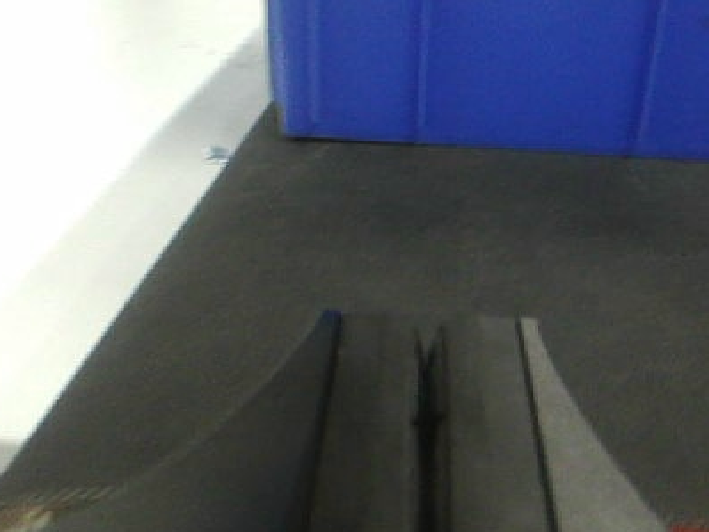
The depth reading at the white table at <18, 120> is 25.5 inches.
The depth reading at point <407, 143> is 21.4 inches.
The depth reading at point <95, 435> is 12.5 inches.
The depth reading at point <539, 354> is 4.3 inches.
